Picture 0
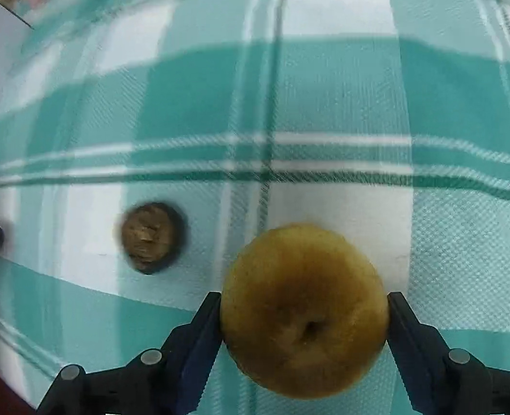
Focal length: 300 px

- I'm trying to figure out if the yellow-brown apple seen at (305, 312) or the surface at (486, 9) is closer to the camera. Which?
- The yellow-brown apple seen at (305, 312)
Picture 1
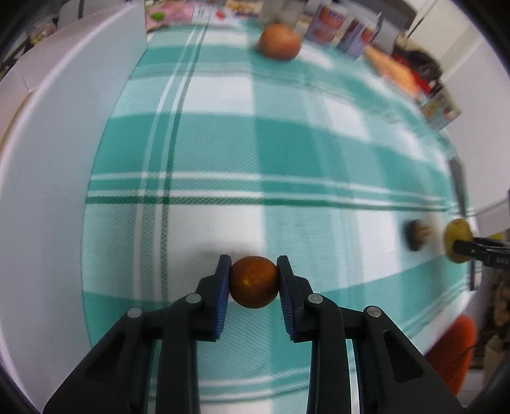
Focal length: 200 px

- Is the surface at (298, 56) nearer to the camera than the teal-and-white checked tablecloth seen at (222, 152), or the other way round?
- The teal-and-white checked tablecloth seen at (222, 152)
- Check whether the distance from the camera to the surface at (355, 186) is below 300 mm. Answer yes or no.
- Yes
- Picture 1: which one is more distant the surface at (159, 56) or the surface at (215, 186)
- The surface at (159, 56)
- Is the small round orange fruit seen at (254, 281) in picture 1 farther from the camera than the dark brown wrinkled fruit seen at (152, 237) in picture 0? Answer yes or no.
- No
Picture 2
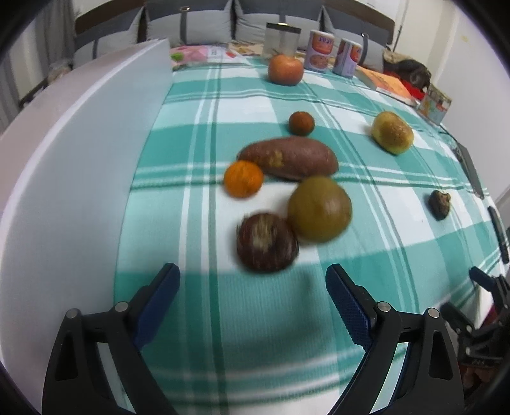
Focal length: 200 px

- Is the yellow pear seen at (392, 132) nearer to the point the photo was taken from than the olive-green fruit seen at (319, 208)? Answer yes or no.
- No
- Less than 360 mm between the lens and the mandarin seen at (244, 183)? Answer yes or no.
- Yes
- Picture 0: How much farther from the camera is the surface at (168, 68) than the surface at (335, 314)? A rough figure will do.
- About 112 mm
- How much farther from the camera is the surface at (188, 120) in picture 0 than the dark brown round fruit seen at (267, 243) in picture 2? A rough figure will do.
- 62 mm
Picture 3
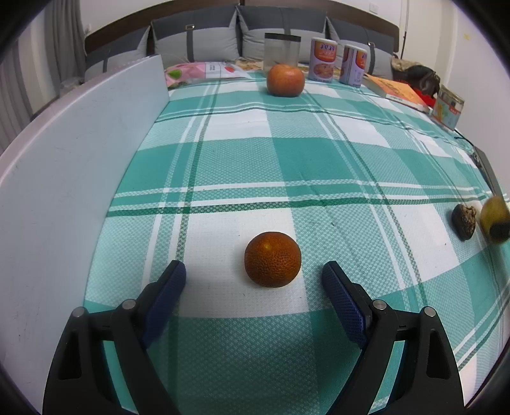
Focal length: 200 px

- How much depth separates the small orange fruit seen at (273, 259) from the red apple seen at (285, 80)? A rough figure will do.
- About 173 mm
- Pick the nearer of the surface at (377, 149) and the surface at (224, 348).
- The surface at (224, 348)
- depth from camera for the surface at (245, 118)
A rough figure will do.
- About 239 mm
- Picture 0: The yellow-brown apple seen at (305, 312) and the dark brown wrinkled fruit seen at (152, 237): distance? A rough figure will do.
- About 96 mm
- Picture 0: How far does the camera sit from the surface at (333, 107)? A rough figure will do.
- About 157 mm
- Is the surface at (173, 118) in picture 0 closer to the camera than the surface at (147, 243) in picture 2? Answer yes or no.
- No
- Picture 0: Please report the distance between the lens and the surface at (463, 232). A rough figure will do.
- About 126 mm
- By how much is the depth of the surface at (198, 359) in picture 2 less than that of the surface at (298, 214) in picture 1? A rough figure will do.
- 72 mm
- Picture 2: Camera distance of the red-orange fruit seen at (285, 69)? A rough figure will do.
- About 280 mm
